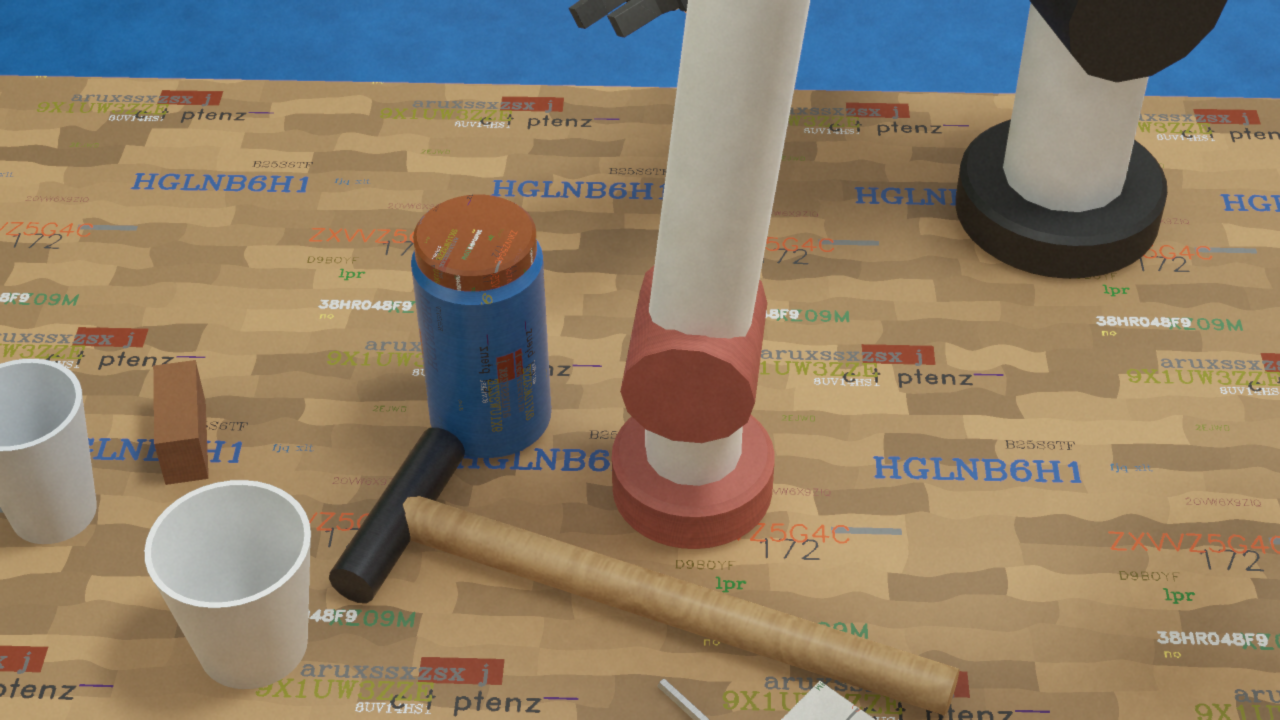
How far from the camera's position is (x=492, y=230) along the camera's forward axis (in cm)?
100.9

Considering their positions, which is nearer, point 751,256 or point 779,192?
point 751,256

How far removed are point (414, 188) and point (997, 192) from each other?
0.381 m

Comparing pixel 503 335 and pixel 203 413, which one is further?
pixel 203 413

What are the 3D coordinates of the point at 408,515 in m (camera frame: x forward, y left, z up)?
(1.030, 0.126, -0.084)

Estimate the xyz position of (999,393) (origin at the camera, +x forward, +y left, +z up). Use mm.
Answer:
(1125, -213, -20)

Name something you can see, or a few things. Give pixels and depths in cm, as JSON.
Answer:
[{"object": "block", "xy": [180, 422], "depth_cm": 106.5}, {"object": "hammer", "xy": [614, 583], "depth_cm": 99.7}]

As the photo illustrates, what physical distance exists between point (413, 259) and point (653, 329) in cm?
14.8

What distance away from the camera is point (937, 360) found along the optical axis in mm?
1145

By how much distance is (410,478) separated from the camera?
1.045 meters

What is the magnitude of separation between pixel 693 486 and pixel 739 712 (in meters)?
0.129

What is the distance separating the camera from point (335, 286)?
1194 millimetres

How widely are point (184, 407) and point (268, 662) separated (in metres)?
0.181

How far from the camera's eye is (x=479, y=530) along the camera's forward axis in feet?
3.347

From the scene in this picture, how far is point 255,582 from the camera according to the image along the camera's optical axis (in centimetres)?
100.6

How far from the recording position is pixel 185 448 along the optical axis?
1.060 m

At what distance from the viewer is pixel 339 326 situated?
1.169 metres

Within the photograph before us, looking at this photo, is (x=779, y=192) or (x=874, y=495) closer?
(x=874, y=495)
